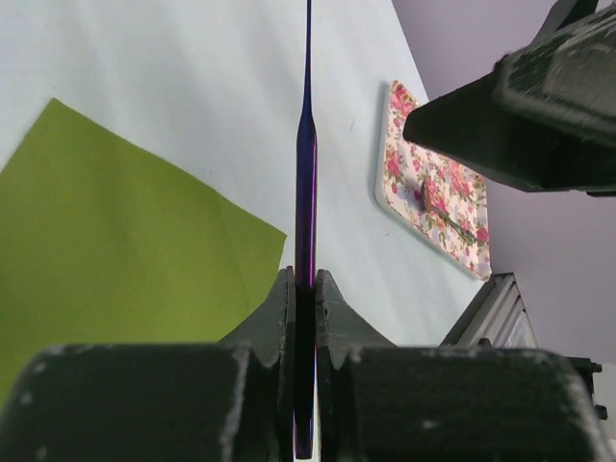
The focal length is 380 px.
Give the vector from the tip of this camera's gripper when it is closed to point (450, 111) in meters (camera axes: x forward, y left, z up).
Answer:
(0.019, -0.065, 0.073)

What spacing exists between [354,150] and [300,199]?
34.5cm

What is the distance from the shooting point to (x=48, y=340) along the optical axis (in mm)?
203

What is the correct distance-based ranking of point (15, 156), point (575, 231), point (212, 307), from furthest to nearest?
1. point (575, 231)
2. point (212, 307)
3. point (15, 156)

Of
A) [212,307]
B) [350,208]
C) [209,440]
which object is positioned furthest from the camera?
[350,208]

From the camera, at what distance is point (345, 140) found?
438 millimetres

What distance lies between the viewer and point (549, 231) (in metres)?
0.66

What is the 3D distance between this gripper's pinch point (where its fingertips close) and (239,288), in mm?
157

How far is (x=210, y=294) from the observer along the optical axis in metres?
0.28

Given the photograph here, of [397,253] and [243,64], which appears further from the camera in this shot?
[397,253]

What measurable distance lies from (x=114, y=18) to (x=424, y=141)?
249 millimetres

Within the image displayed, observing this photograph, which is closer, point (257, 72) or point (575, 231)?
point (257, 72)

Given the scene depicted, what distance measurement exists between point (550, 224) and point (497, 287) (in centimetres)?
14.2

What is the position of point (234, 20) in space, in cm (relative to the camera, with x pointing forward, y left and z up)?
(35.6, 7.4, 20.4)

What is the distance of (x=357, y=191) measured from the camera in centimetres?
43.4

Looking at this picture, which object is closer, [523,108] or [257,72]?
[523,108]

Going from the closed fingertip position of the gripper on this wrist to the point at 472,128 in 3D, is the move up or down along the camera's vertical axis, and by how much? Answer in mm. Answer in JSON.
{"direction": "up", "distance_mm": 66}

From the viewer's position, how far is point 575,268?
0.65 m

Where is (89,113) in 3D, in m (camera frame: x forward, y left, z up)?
(0.245, 0.146, 0.079)

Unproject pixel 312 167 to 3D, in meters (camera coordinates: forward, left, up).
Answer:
(0.118, 0.000, 0.021)

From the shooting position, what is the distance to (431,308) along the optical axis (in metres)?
0.49

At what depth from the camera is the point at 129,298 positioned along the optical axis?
0.24 m

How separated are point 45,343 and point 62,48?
0.607ft

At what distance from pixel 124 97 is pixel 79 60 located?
0.110ft

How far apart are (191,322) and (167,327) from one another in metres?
0.02

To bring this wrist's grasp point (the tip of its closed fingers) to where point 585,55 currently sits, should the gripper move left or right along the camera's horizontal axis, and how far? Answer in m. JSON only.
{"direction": "right", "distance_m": 0.078}

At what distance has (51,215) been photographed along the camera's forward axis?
217 millimetres
